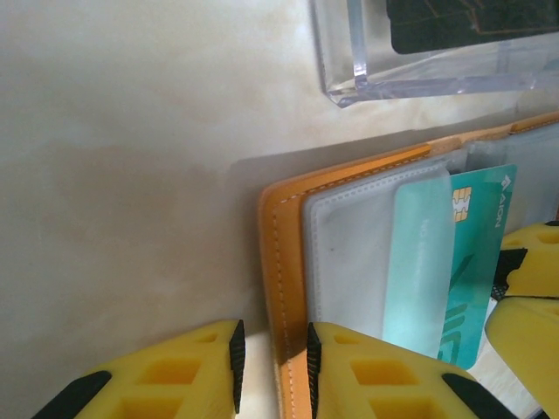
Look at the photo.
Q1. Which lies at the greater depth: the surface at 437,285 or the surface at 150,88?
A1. the surface at 437,285

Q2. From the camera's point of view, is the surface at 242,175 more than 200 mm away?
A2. no

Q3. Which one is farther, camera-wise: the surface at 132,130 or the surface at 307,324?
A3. the surface at 307,324

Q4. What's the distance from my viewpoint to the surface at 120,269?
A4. roughly 73 mm

